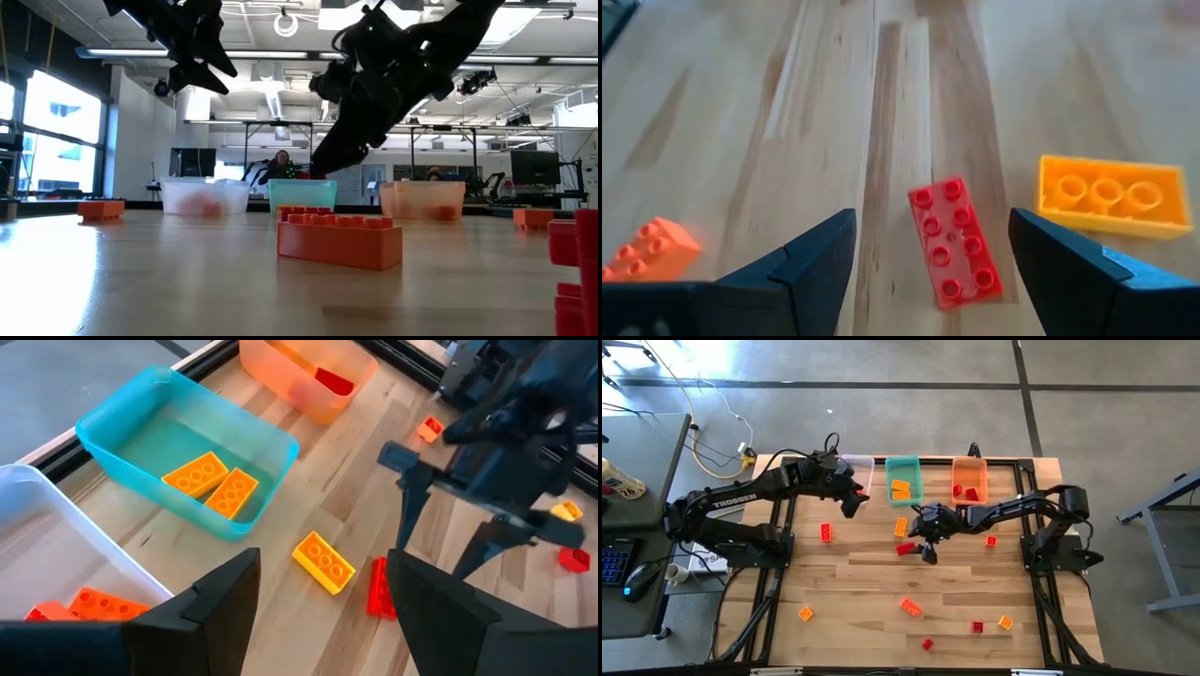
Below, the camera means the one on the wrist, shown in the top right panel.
The depth of the yellow-orange block near (1107, 195) is 0.15 m.
Out of point (1128, 224) and point (1150, 44), the one further from the camera is point (1150, 44).
The direct distance between the yellow-orange block near (1107, 195) and the oblong red block near (956, 243) works out to 0.08 m.
